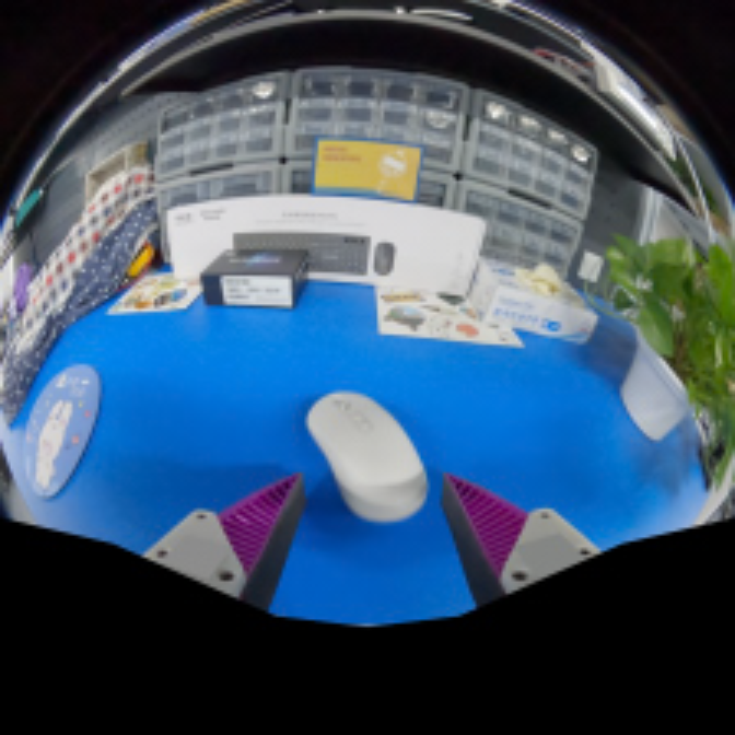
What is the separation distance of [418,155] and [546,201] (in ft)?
0.876

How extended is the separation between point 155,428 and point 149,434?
1.0cm

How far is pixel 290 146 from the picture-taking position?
1.124ft

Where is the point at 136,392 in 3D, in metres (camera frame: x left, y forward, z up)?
(0.254, 0.235, -0.028)

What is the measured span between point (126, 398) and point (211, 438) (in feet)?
0.437

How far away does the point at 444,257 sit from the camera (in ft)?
1.349

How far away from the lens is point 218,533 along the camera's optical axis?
81mm

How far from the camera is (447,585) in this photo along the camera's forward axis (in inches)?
5.78

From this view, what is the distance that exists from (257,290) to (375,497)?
30.2cm

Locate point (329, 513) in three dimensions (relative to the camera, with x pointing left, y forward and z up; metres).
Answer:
(0.027, 0.185, -0.105)

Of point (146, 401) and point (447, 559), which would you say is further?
point (146, 401)

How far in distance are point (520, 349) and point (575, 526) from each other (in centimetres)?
25.7

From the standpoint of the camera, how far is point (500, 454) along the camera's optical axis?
0.235m

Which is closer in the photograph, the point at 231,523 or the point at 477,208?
the point at 231,523

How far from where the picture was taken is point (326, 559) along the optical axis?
15.9 centimetres

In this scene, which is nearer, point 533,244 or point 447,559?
point 447,559

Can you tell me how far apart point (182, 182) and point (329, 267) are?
1.158ft

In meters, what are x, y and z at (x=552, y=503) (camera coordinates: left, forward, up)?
(-0.166, 0.194, -0.123)

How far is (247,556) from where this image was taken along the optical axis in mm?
76

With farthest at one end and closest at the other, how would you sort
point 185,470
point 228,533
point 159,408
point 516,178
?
point 516,178 > point 159,408 > point 185,470 > point 228,533

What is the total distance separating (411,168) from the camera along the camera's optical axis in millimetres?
322

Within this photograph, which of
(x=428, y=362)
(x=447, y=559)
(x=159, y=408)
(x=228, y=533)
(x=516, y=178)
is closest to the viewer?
(x=228, y=533)

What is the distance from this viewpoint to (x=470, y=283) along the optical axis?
1.451 ft
